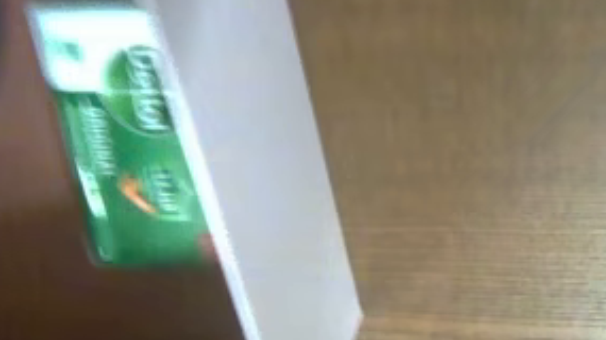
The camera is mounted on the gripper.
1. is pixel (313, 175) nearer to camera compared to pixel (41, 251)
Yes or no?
yes
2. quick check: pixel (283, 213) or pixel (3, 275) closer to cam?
pixel (283, 213)
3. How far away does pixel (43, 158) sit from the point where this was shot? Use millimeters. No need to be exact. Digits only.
279
